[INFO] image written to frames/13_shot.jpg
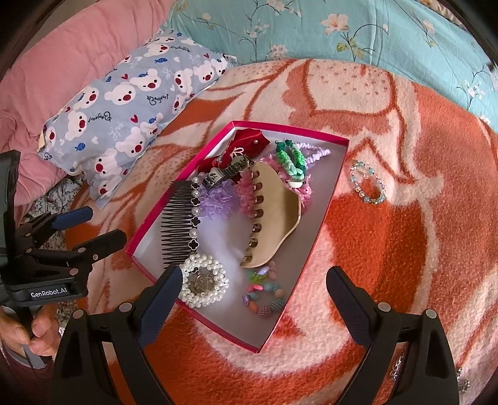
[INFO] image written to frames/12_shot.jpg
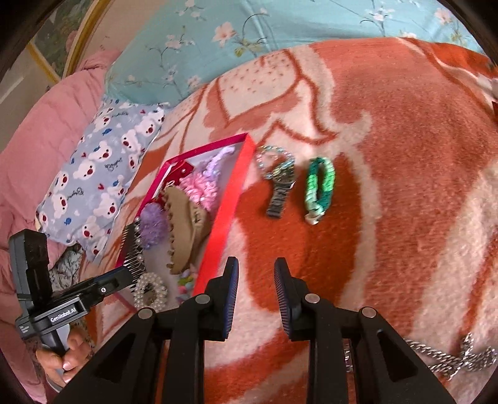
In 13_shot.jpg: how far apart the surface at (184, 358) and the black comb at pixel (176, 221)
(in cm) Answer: 15.9 cm
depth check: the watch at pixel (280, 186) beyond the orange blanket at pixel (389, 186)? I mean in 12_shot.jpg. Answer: Yes
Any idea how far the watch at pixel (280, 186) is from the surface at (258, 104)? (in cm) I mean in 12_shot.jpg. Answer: 21.3 cm
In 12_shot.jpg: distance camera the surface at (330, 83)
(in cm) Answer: 26.5 cm
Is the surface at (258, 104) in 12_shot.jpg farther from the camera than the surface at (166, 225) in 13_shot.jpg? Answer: Yes
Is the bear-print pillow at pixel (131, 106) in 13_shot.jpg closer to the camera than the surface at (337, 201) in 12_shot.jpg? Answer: No
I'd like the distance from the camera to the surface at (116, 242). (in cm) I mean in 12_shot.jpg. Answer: 37.8 cm
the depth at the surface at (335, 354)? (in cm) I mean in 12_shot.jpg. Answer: 4.7 cm
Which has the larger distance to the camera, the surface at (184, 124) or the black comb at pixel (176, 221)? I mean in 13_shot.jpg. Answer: The surface at (184, 124)
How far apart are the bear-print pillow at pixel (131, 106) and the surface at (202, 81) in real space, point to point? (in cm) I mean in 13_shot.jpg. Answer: 21.6 cm
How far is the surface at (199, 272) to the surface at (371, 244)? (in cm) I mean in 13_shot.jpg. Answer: 19.8 cm
